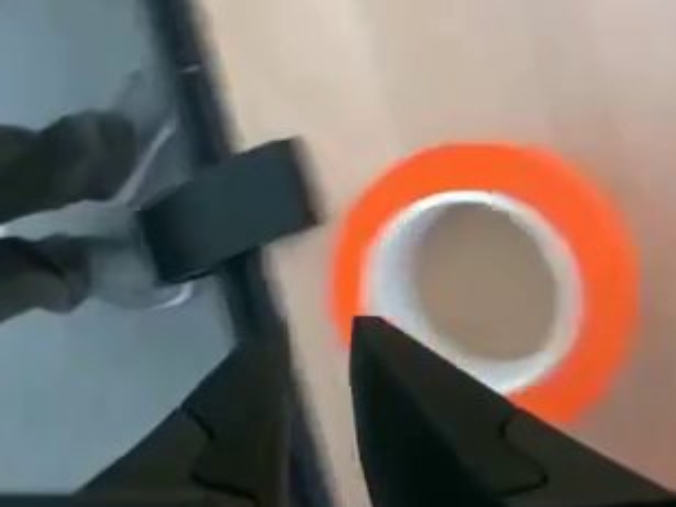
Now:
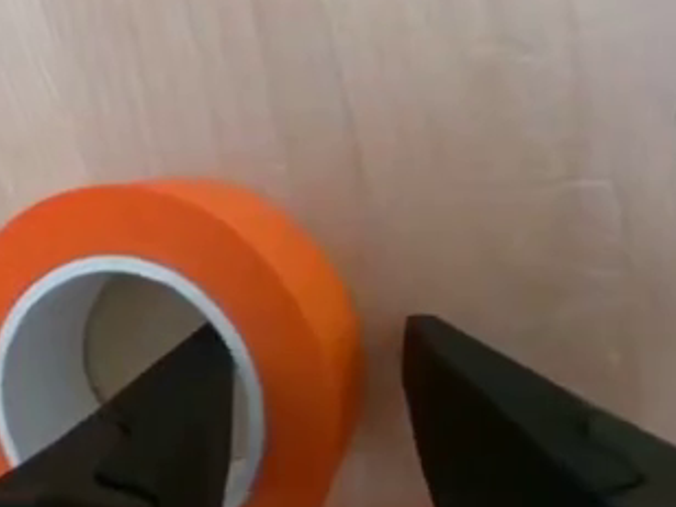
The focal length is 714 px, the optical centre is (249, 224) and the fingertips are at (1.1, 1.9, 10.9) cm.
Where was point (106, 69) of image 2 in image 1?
[416, 76]
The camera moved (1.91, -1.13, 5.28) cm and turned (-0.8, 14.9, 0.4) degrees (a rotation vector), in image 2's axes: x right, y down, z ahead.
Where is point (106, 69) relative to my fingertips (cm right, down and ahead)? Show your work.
Match in image 1: (416, 76)
Lens distortion: small
Corrected for the turn = (416, 76) rotated by (0.8, -14.9, -0.4) degrees = (227, 69)
Disparity in x = 227 − 106 = 121 px
Pixels from centre = 227 − 249 = -22 px
Depth = (focal length × move right − pixels from centre × move ahead) / disparity = (714 × 1.91 − (-22) × 5.28) / 121 = (1363.74 − (-116.16)) / 121 = 1479.9 / 121 = 12.2 cm
Right of the camera = (x − centre x) × depth / focal length = (106 − 249) × 12.2 / 714 = -2.4 cm
Down from the camera = (y − centre y) × depth / focal length = (69 − 224) × 12.2 / 714 = -2.6 cm
Offset = (right, down, depth) − fingertips = (-2.4, -2.6, 12.2) − (1.1, 1.9, 10.9) = (-3.5, -4.5, 1.3) cm
Between the fingers? no
